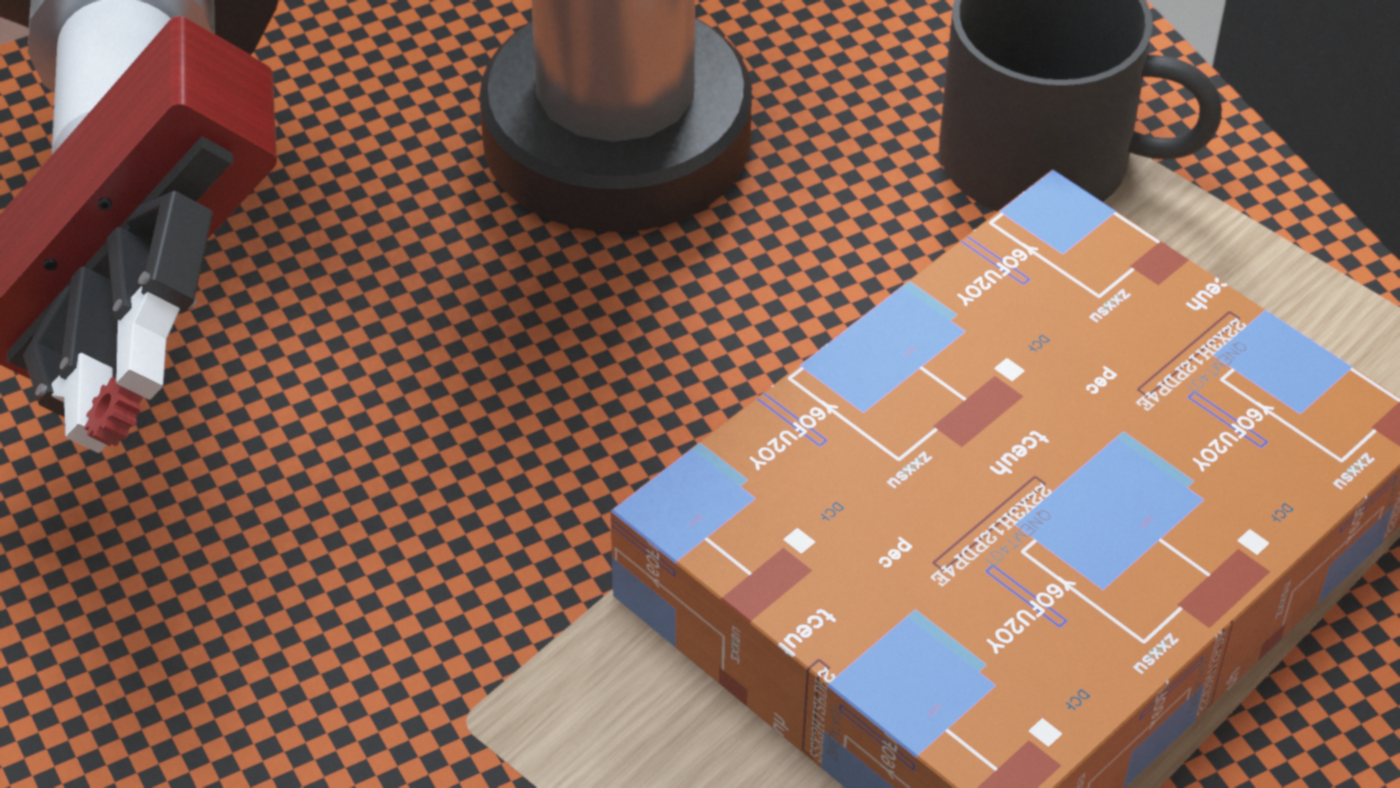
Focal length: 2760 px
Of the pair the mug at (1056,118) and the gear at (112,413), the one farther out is the mug.
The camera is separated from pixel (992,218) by 114.8 cm.
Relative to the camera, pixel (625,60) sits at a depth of 117.2 cm.
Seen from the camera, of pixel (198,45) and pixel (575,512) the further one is pixel (575,512).
